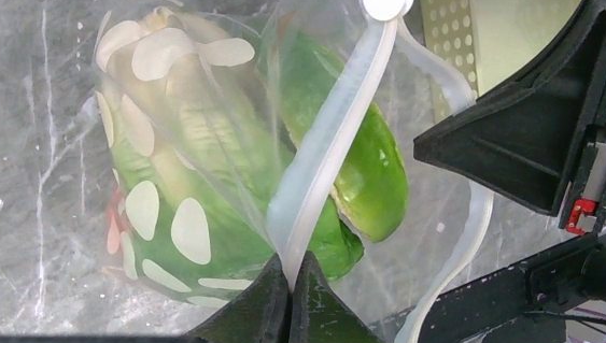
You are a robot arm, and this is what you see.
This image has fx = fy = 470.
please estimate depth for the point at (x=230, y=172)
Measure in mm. 216 millimetres
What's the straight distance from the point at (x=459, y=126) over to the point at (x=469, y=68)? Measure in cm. 17.8 centimetres
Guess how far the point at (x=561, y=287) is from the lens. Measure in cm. 52.7 centimetres
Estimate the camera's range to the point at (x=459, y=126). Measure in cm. 23.3 centimetres
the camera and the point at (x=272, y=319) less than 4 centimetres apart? no
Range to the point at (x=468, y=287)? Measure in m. 0.494 metres
